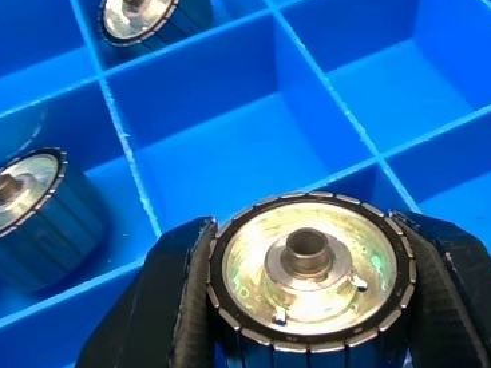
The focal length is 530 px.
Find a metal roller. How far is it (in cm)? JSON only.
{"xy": [312, 285], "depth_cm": 9.1}
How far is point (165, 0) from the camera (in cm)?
16.5
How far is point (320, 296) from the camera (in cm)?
8.9
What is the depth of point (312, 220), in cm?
10.5
